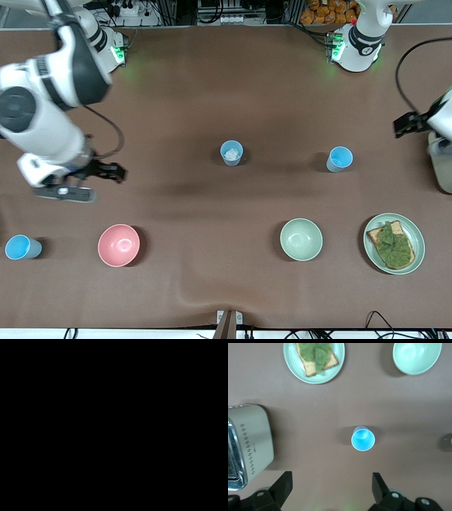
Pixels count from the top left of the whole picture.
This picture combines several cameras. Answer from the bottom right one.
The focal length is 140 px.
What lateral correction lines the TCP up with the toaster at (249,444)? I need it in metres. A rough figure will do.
That's 0.27 metres to the left.
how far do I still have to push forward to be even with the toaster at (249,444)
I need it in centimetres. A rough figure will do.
The toaster at (249,444) is 25 centimetres ahead.
